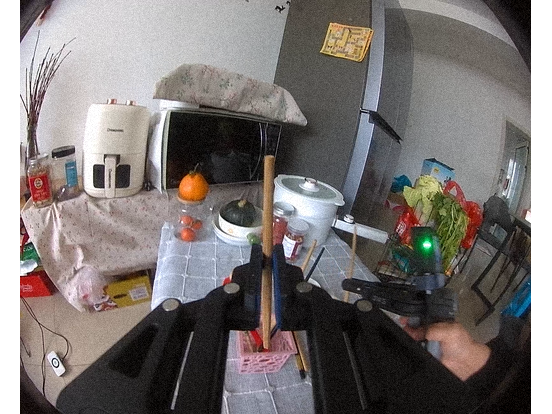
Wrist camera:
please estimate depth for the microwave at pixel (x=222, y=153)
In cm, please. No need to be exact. 63 cm.
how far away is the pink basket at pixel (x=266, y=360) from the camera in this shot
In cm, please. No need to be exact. 21 cm.
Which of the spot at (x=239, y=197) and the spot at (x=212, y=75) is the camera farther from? The spot at (x=239, y=197).
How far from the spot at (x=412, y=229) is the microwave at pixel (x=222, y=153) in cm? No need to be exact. 59 cm.
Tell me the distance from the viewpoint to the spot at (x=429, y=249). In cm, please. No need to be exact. 15 cm.
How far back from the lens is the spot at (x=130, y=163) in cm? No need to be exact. 48 cm.
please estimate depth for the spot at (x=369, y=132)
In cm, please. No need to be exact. 65 cm.
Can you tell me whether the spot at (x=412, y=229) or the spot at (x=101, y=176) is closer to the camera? The spot at (x=412, y=229).
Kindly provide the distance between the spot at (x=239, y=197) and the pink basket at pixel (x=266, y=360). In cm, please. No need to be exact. 65 cm.
